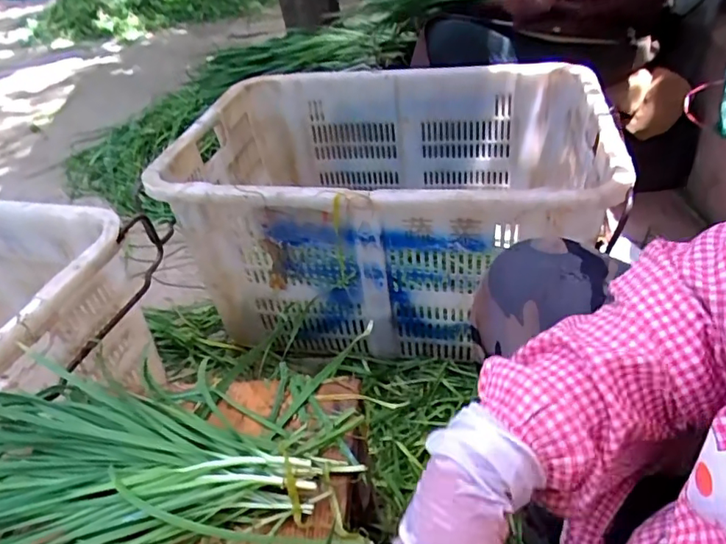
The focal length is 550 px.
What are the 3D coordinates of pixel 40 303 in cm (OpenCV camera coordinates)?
(-34.6, 3.4, 60.4)

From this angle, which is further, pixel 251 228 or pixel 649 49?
pixel 649 49

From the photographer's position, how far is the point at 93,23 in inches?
91.63

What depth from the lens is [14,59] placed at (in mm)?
2319

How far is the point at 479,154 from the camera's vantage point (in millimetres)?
1052

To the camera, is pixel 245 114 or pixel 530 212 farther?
pixel 245 114

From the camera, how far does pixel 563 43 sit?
1.005 m

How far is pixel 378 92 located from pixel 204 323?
532mm

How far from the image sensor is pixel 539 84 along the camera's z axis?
3.162 ft

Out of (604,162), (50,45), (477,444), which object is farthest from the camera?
(50,45)

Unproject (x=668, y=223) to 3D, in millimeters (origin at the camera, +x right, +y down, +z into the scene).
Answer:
(619, -99, 1092)

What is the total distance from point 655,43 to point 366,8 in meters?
0.575

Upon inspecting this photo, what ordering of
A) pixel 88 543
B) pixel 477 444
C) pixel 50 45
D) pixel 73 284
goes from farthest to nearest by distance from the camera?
pixel 50 45
pixel 73 284
pixel 88 543
pixel 477 444

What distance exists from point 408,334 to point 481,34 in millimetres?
576

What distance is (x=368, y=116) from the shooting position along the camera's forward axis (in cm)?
104.3

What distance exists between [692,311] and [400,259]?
49.6 centimetres

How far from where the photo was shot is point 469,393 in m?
0.824

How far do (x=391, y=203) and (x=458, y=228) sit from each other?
0.317ft

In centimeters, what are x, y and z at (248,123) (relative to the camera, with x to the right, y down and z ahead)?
(-21.2, -27.5, 102.8)

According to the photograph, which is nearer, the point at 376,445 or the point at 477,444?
the point at 477,444

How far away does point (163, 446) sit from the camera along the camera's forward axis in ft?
1.476

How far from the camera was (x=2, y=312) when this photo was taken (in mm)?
972

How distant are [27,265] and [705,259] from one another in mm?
855
